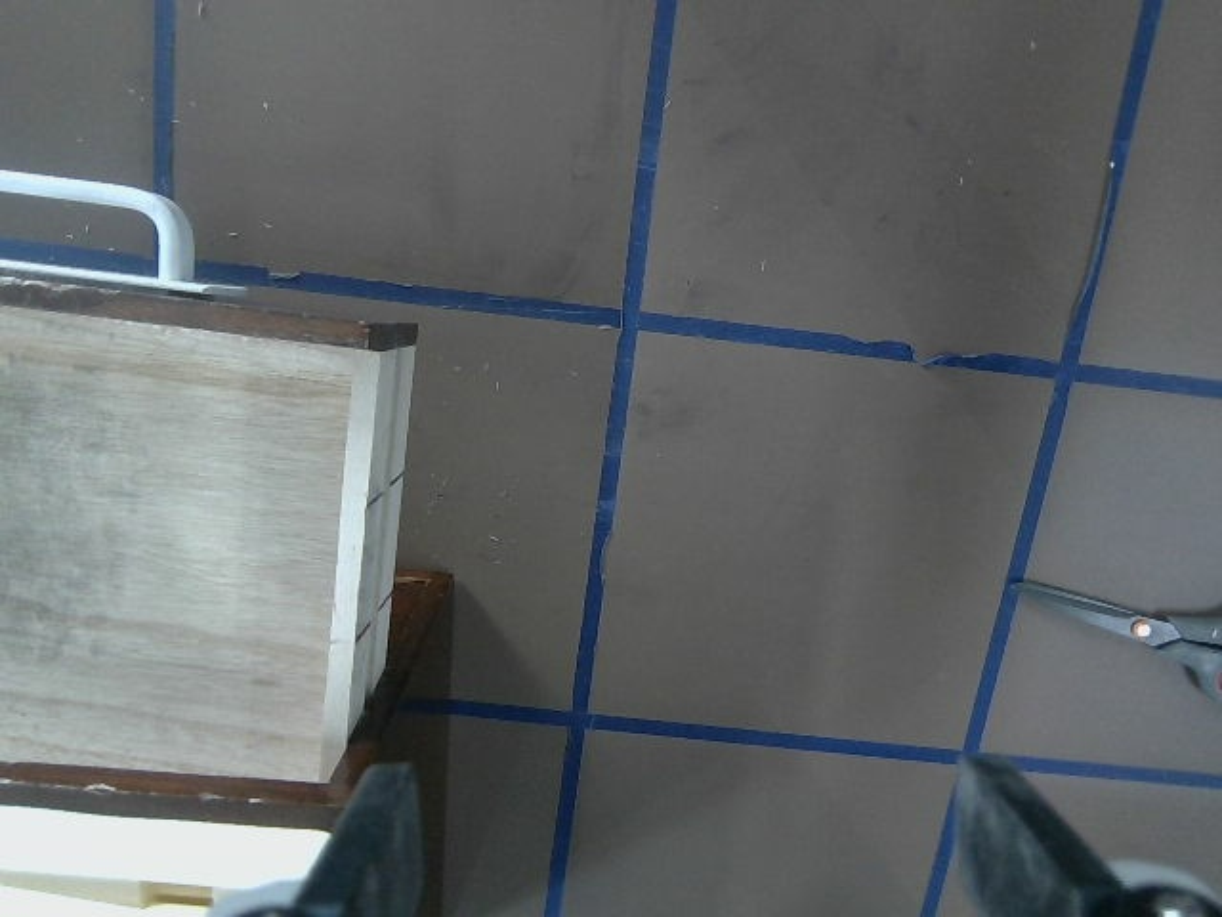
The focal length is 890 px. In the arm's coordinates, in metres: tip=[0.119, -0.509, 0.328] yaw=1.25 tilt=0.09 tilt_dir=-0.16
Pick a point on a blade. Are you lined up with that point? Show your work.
Blade: pixel (1110, 616)
Spot straight below the gripper: (631, 452)
Error right in the image ≈ 0.273 m
Error up in the image ≈ -0.105 m
Image right, in the arm's axes = (cos(yaw), sin(yaw)) = (cos(1.25), sin(1.25)) = (0.315, 0.949)
Image up, in the arm's axes = (-sin(yaw), cos(yaw)) = (-0.949, 0.315)
Move = error right × image right + error up × image up = 0.273 × (0.315, 0.949) + (-0.105) × (-0.949, 0.315) = (0.186, 0.226) m
Target = tip + move = (0.119, -0.509) + (0.186, 0.226) = (0.305, -0.283) m
Length of the move = √(0.186² + 0.226²) = 0.293 m
Lined up (within 0.02 m)? 0.293 ≥ 0.02, so no
